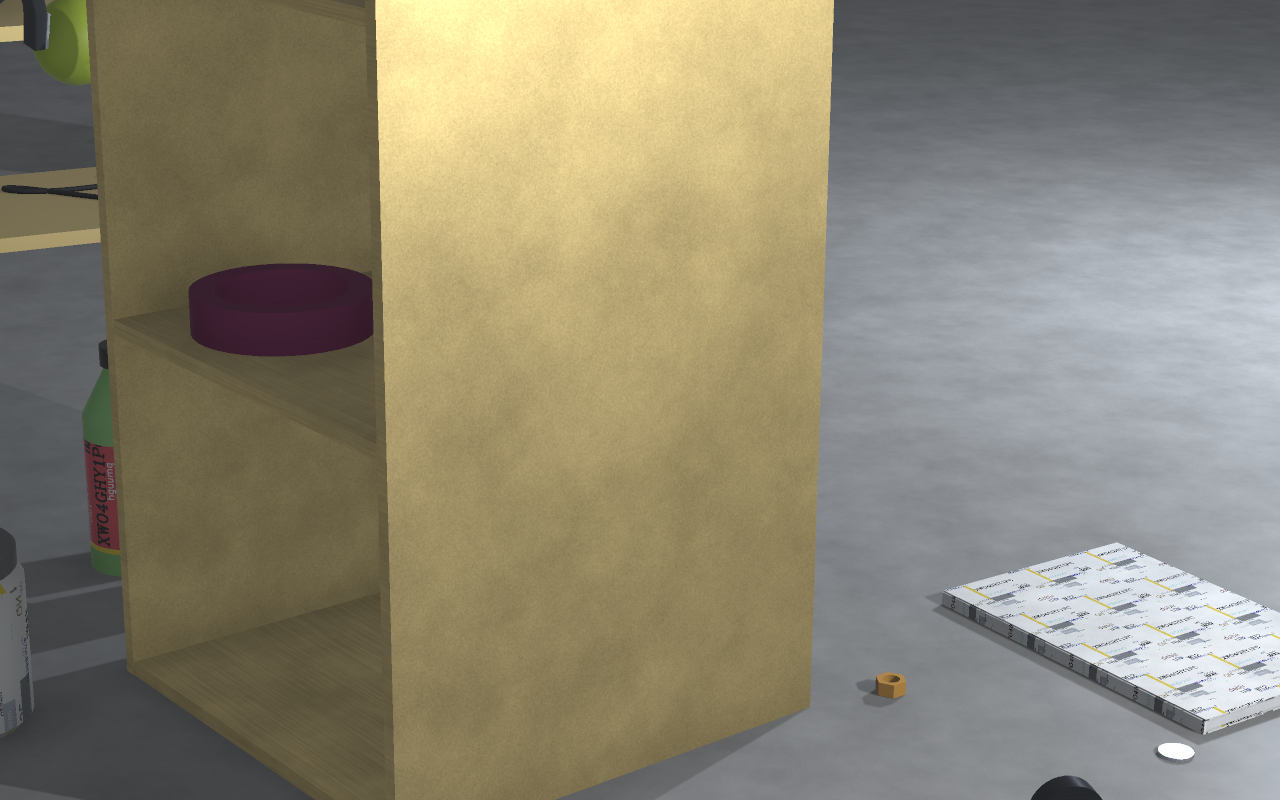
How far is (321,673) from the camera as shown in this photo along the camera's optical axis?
141.6 centimetres

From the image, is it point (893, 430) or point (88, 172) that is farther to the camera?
point (88, 172)

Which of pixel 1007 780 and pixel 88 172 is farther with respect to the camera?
pixel 88 172

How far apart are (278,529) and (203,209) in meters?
0.208

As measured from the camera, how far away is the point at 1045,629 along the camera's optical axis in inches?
58.43

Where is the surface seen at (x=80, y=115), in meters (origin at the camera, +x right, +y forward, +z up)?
(-0.676, 2.949, 0.344)

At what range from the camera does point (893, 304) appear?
2.195 m

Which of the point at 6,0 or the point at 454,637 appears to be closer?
the point at 454,637

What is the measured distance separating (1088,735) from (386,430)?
1.510 feet

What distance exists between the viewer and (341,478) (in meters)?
1.491

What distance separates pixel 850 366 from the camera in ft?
6.619

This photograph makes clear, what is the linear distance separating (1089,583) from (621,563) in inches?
16.01

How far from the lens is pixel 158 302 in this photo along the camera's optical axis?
4.524 ft

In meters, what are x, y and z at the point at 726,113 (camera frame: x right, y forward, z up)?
(0.044, 1.244, 0.146)

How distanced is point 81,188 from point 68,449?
2.529 ft

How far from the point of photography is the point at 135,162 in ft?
4.421

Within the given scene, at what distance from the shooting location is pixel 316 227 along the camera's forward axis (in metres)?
1.434

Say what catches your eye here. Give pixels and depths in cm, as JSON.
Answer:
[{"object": "nut", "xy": [890, 685], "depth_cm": 140.8}, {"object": "coin", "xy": [1175, 752], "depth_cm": 134.4}]
